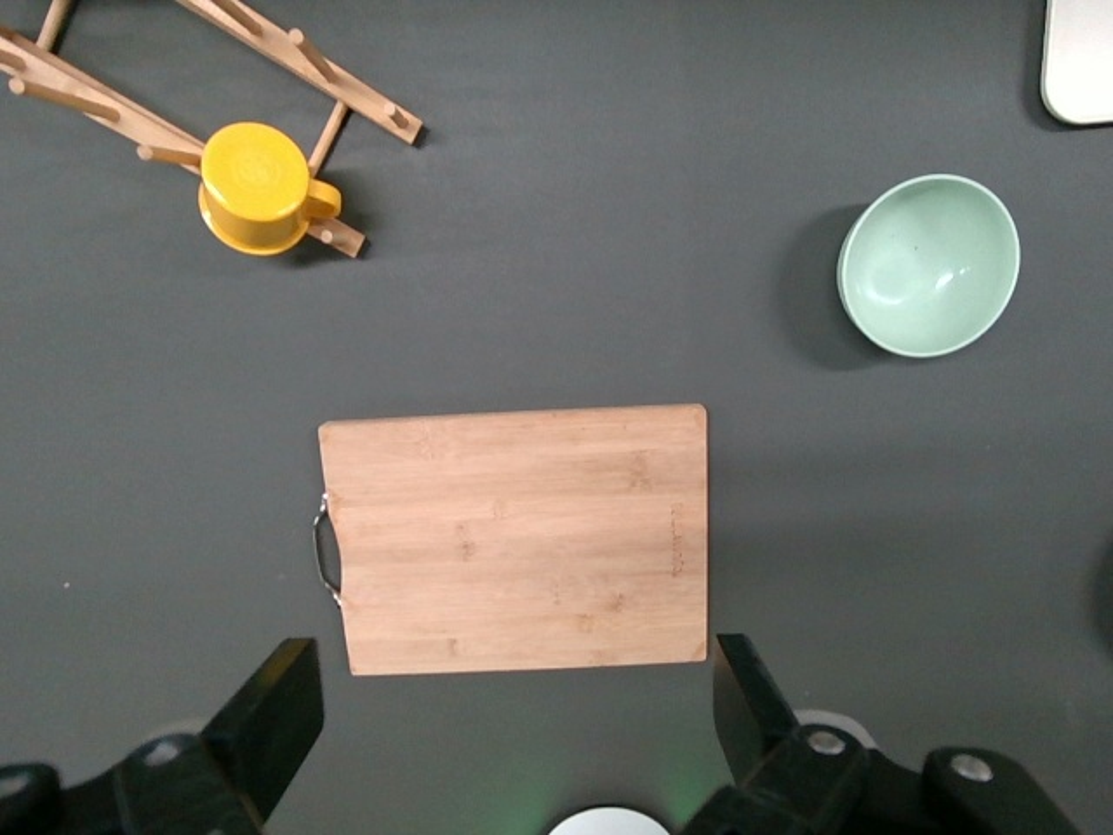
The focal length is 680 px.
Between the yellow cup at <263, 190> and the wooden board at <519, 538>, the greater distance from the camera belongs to the wooden board.
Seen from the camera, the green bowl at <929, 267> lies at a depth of 54.9 cm.
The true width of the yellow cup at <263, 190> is 9.5 cm.
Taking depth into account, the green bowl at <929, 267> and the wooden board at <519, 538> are 41.2 cm apart.
